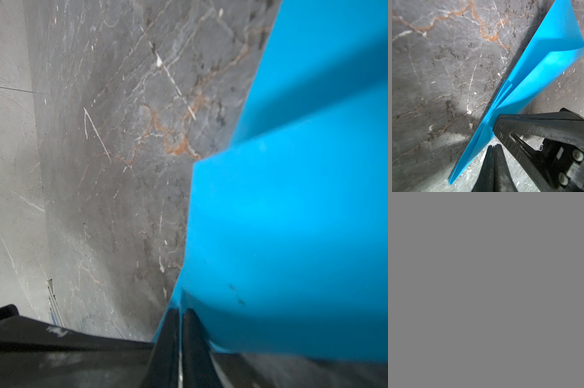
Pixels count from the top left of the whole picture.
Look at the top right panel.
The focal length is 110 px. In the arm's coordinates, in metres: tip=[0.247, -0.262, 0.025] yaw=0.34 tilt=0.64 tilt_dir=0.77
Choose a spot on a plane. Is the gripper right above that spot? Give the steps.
Plane: pixel (532, 78)
Spot straight below the gripper: (487, 145)
Offset right in the picture ≈ 0.037 m
Offset up in the picture ≈ 0.060 m
Picture right, in the arm's axes = (cos(yaw), sin(yaw)) = (cos(0.34), sin(0.34)) = (0.943, 0.333)
Picture up, in the arm's axes = (-sin(yaw), cos(yaw)) = (-0.333, 0.943)
Move = offset right × picture right + offset up × picture up = 0.037 × (0.943, 0.333) + 0.060 × (-0.333, 0.943) = (0.015, 0.069) m
Target = tip + move = (0.247, -0.262) + (0.015, 0.069) = (0.262, -0.193) m
Distance to move = √(0.015² + 0.069²) = 0.071 m
Lined up (within 0.02 m)? 0.071 ≥ 0.02, so no
